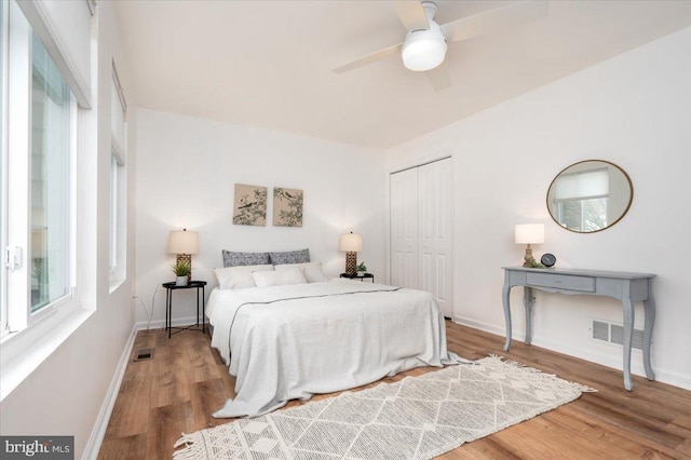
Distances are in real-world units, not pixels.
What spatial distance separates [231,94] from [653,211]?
4.00m

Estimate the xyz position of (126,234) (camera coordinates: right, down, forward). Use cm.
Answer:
(-209, 5, 330)

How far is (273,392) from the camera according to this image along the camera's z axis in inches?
86.6

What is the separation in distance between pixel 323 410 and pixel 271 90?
3003mm

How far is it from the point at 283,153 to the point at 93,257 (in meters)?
3.50

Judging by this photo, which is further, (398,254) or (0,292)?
(398,254)

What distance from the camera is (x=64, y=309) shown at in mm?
1511

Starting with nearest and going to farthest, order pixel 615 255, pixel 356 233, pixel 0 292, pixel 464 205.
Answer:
1. pixel 0 292
2. pixel 615 255
3. pixel 464 205
4. pixel 356 233

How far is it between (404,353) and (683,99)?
113 inches

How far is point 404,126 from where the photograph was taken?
4.72 metres

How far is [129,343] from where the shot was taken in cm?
329

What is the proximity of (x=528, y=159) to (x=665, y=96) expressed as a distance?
1154 millimetres

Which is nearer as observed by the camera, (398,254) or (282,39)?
(282,39)

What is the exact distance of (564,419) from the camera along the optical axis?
2074 millimetres

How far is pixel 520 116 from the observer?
12.2 feet

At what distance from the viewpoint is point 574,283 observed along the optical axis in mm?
2832

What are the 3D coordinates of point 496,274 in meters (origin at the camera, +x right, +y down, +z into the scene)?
(1.72, 0.51, 3.96)

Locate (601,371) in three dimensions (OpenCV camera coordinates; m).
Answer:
(2.10, 1.16, 2.83)

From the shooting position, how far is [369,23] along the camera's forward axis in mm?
2463

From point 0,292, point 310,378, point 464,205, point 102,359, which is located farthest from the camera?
point 464,205

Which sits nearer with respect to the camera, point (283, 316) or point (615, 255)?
point (283, 316)

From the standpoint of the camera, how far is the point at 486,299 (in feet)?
13.3

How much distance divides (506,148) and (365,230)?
253 cm
